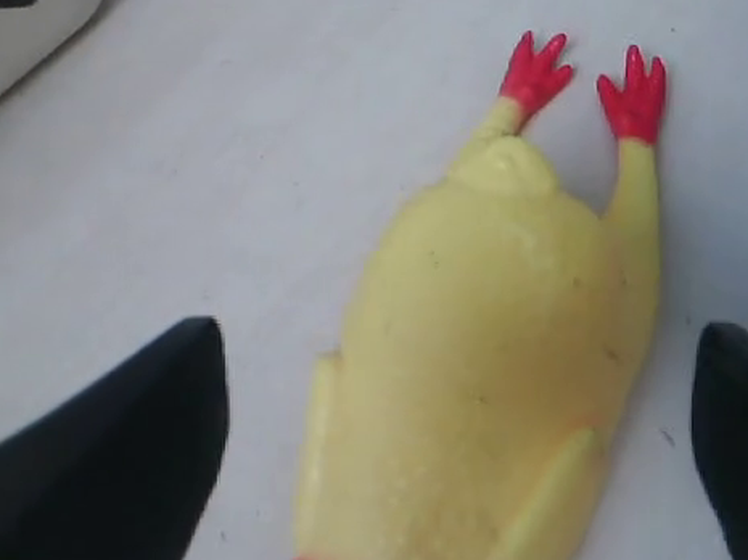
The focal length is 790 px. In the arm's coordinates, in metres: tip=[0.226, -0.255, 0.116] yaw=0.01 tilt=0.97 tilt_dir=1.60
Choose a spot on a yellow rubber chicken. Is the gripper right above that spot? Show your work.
Yellow rubber chicken: pixel (476, 383)
Going straight down, the gripper lands at: (467, 500)
Offset right in the picture ≈ 0.002 m
Offset up in the picture ≈ 0.024 m
Picture right, in the arm's axes = (cos(yaw), sin(yaw)) = (cos(0.01), sin(0.01)) = (1.000, 0.010)
Picture up, in the arm's axes = (-sin(yaw), cos(yaw)) = (-0.010, 1.000)
Move = offset right × picture right + offset up × picture up = 0.002 × (1.000, 0.010) + 0.024 × (-0.010, 1.000) = (0.002, 0.024) m
Target = tip + move = (0.226, -0.255) + (0.002, 0.024) = (0.228, -0.231) m
Distance to move = √(0.002² + 0.024²) = 0.024 m
Lined up (within 0.02 m)? 0.024 ≥ 0.02, so no
